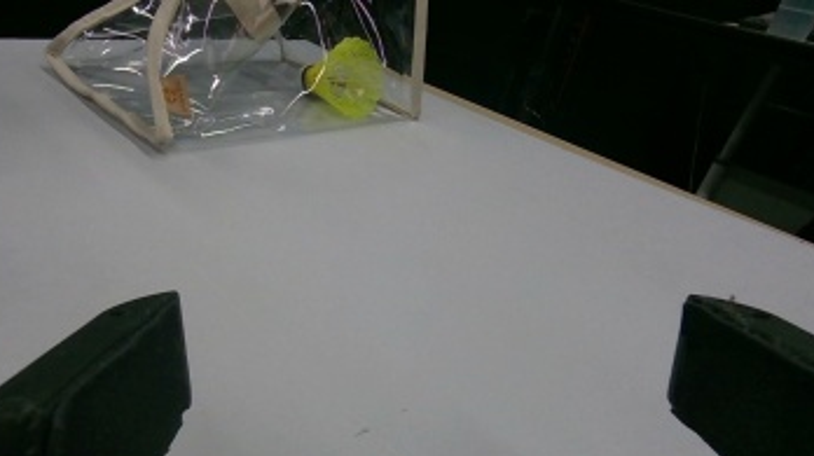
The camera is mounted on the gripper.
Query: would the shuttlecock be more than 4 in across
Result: No
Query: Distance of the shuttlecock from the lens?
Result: Roughly 18.0 in from the viewpoint.
